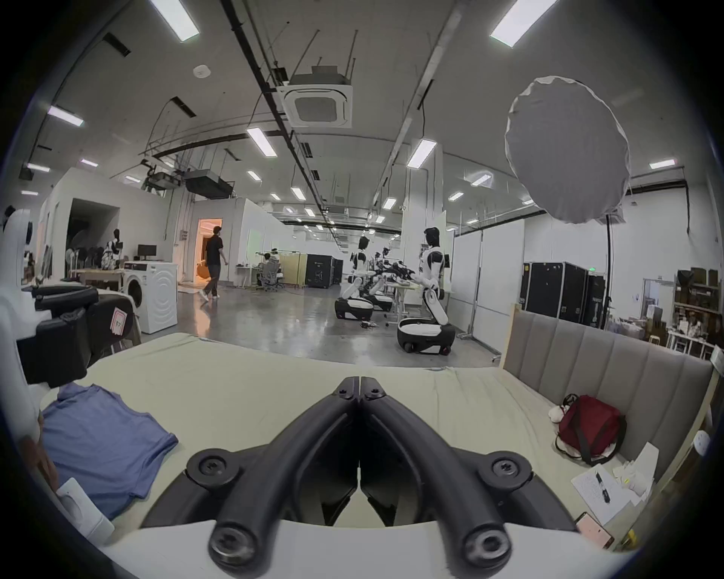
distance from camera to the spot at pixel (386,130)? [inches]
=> Looks like 196.9 inches.
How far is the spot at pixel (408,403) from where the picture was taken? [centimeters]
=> Around 69.3 centimeters.
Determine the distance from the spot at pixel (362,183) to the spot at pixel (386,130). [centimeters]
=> Estimated: 336.8 centimeters.
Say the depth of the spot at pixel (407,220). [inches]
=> About 232.7 inches from the camera.
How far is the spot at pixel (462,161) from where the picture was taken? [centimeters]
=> 587.9 centimeters from the camera.
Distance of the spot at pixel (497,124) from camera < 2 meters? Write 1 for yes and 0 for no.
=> 0
